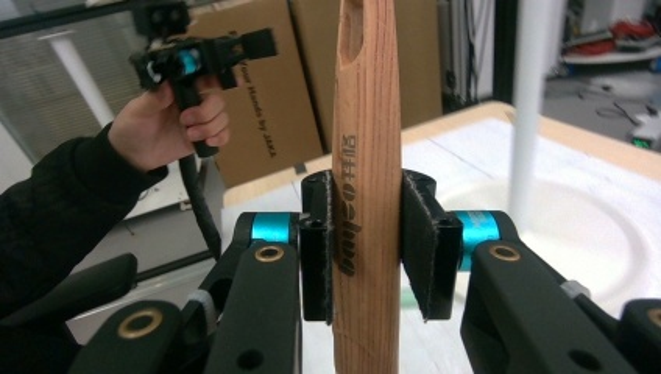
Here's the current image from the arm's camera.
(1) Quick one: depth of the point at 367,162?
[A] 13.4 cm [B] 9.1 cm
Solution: B
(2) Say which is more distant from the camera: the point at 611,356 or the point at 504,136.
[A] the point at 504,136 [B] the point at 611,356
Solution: A
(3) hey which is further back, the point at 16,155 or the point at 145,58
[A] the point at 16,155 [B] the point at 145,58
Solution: A
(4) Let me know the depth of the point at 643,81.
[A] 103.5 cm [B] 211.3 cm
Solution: B
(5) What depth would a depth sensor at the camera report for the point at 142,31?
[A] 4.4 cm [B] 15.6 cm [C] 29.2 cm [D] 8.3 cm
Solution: C
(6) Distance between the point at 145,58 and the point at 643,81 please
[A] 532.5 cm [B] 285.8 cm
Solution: B
